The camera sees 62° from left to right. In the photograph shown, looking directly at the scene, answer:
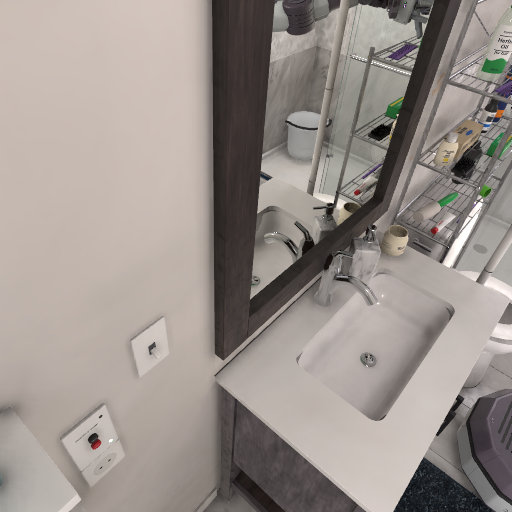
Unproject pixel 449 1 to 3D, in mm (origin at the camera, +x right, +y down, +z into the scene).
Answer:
(434, -571, 947)

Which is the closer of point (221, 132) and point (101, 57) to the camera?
point (101, 57)

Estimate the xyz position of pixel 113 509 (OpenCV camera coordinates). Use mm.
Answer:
(-335, 596, 992)

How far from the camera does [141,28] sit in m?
0.437

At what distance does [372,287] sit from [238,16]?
3.520ft

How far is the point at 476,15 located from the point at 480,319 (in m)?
0.845

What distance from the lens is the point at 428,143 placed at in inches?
59.92

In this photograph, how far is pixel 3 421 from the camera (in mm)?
547

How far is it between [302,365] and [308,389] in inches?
5.71

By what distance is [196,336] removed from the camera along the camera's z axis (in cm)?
87.7

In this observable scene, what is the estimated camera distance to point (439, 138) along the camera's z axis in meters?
1.608

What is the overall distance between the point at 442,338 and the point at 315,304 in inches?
14.37

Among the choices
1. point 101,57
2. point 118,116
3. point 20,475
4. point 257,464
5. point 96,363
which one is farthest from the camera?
point 257,464

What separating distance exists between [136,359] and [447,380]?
2.630ft

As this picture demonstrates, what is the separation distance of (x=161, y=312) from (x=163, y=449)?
497mm

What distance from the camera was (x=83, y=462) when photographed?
0.765 meters

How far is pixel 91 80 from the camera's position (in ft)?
1.388

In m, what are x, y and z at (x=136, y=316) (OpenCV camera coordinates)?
(-0.193, 0.098, 0.680)

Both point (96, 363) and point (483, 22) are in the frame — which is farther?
point (483, 22)

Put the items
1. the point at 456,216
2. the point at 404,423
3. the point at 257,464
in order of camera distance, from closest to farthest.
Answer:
the point at 404,423 < the point at 257,464 < the point at 456,216

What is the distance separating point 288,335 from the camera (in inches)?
45.73

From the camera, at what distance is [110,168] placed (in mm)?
495

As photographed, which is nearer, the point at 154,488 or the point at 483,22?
the point at 154,488
